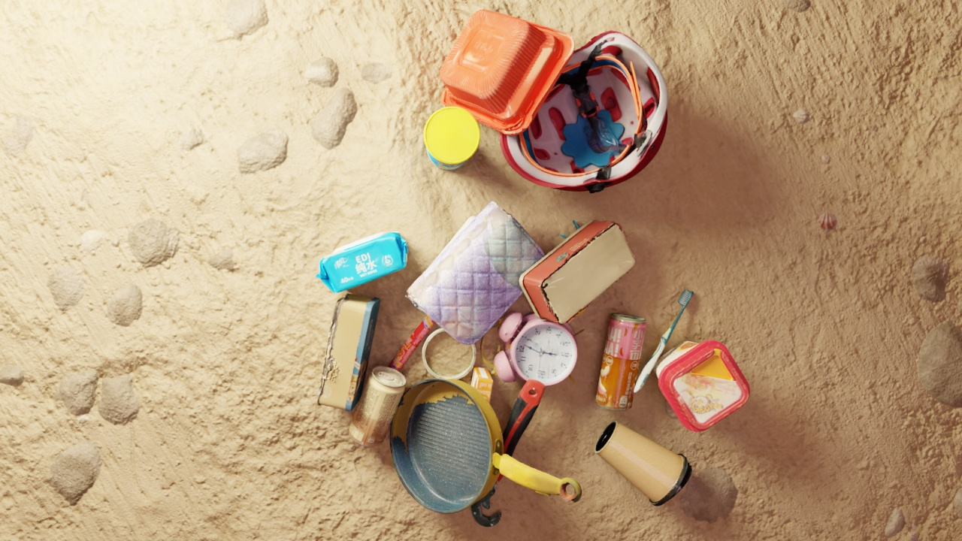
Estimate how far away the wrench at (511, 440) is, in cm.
108.6
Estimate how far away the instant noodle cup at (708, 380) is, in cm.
106.5
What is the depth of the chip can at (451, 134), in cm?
96.2
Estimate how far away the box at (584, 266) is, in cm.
102.8
